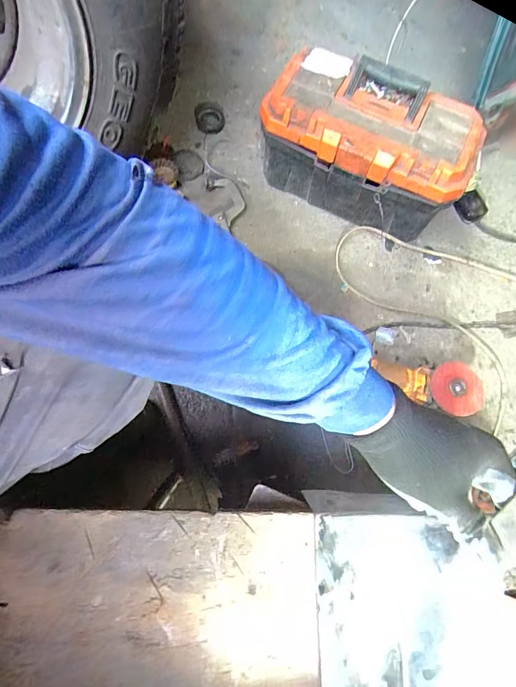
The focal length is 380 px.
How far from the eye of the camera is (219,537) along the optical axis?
355 mm

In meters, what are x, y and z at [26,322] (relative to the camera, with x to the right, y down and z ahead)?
(-0.137, -0.013, 0.226)

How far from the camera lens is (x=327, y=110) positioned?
663 millimetres

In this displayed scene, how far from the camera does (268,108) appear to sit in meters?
0.701

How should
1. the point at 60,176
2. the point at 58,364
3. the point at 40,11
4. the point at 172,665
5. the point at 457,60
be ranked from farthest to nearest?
1. the point at 457,60
2. the point at 40,11
3. the point at 172,665
4. the point at 58,364
5. the point at 60,176

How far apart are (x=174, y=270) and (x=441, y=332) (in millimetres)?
686

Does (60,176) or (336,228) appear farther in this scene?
(336,228)

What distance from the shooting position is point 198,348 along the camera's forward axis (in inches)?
9.40

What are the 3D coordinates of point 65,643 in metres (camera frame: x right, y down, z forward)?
(-0.165, 0.257, 0.325)

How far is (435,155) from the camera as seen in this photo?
64.3 cm

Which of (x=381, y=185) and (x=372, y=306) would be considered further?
(x=372, y=306)

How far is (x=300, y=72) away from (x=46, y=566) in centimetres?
82.6

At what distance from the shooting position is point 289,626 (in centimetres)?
33.6

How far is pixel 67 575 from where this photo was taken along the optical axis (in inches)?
13.47

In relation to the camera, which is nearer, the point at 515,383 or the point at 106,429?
the point at 106,429

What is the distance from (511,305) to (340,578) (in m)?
0.689

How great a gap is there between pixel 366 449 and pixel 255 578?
16.7 cm

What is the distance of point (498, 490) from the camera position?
0.295 m

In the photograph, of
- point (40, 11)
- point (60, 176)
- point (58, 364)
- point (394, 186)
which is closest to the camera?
point (60, 176)

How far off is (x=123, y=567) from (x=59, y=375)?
197 mm

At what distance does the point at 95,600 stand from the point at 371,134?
73.4 centimetres

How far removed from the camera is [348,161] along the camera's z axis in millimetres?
678

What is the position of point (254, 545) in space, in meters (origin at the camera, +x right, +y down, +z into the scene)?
(-0.003, 0.189, 0.354)
